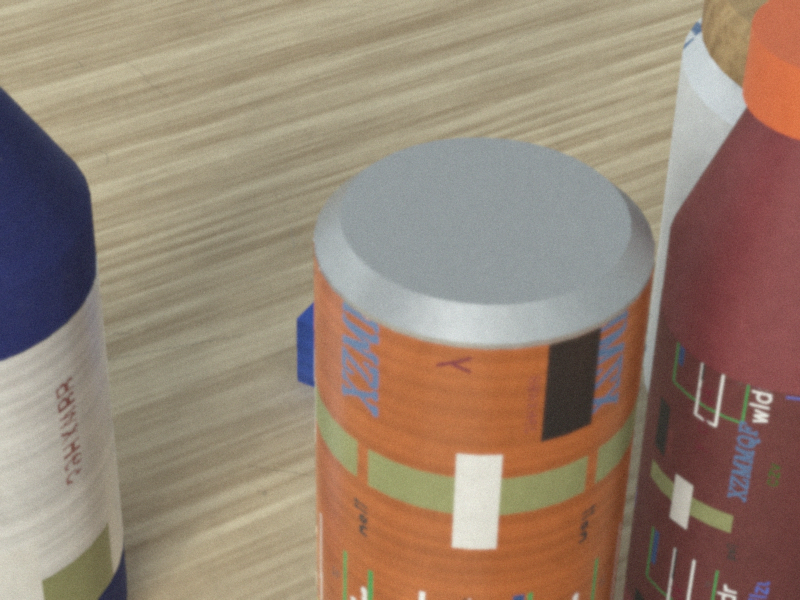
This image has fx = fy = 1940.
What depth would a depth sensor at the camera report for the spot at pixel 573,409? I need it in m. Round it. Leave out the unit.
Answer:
0.29
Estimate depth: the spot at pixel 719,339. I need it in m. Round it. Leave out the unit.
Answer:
0.34
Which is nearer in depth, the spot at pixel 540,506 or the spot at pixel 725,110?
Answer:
spot at pixel 540,506
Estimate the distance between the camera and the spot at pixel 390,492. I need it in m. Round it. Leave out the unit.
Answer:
0.30
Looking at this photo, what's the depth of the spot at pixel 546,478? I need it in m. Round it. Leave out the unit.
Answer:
0.30
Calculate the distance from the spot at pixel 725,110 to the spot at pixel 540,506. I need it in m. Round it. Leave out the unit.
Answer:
0.13
